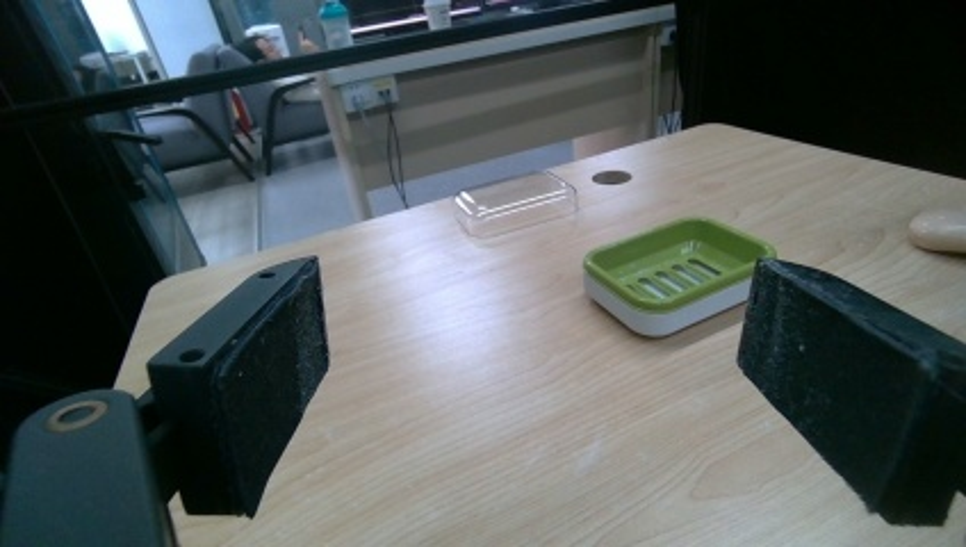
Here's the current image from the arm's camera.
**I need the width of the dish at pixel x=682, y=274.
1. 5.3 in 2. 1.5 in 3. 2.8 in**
1

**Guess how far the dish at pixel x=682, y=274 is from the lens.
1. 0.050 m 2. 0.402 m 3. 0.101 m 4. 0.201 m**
2

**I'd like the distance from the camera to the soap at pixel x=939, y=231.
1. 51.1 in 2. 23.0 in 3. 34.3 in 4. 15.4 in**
4

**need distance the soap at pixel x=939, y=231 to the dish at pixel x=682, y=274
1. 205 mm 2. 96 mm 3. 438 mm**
1

